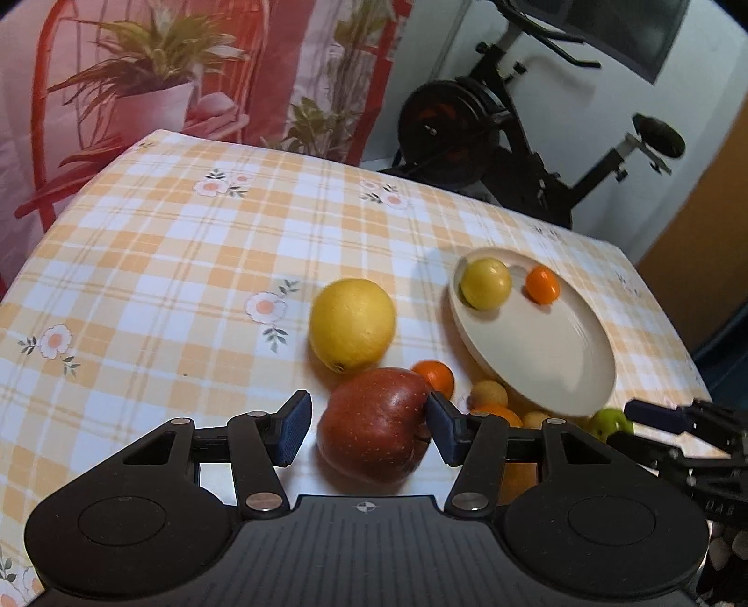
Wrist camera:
Am I right that the lemon at pixel 351,319 is wider than 4 inches?
=> No.
What depth would a depth sensor at the camera report for the dark red apple at pixel 372,433?
=> 5.6 inches.
What's the camera depth reading for the small orange fruit at pixel 442,374?
=> 8.6 inches.
Which is nearest the camera out of the lemon at pixel 351,319 and the cream plate at pixel 554,353?
=> The lemon.
Taking depth into account, what's the distance between the small orange fruit at pixel 442,374 and the cream plate at pixel 554,353?
=> 6.3 inches.
